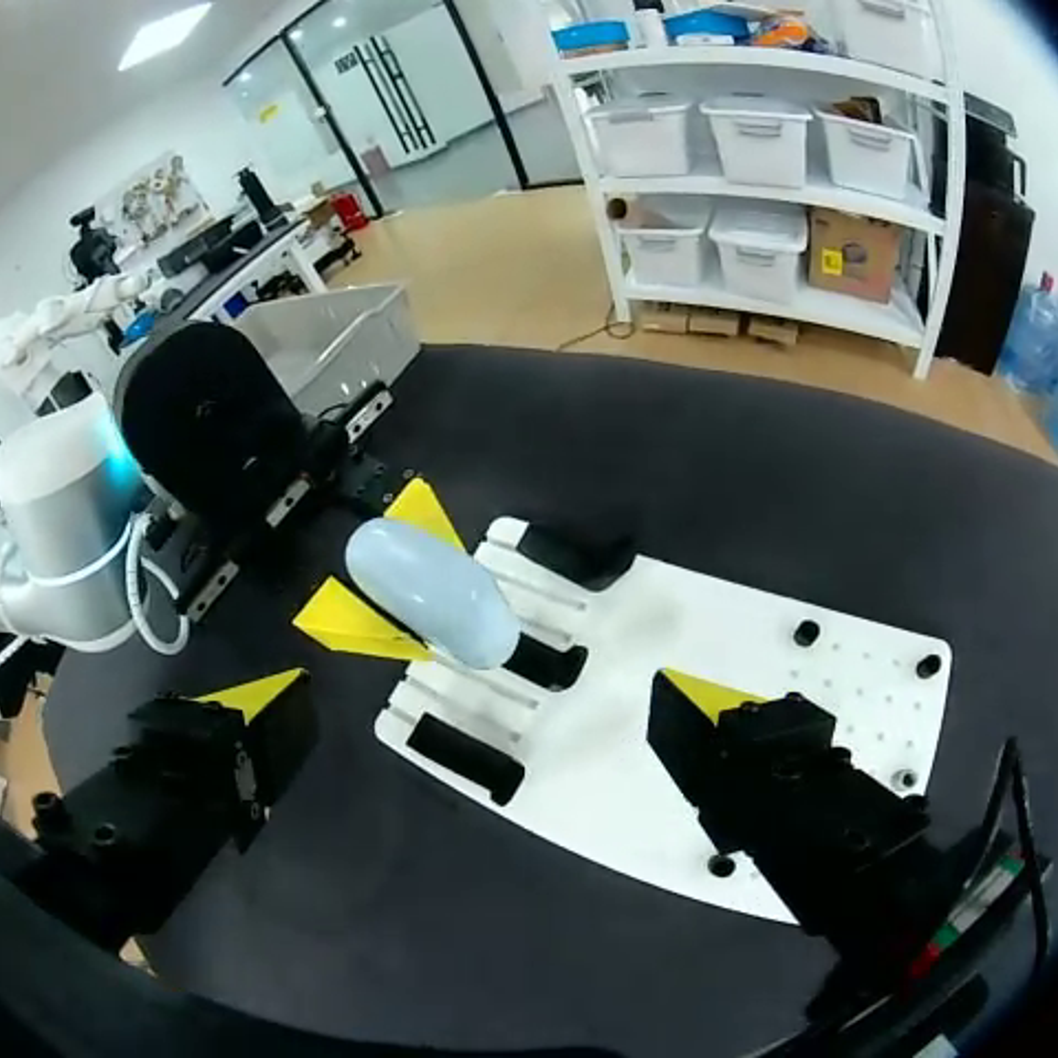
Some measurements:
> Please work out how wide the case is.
About 0.025 m.
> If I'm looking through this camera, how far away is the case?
About 0.115 m.
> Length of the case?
About 0.056 m.
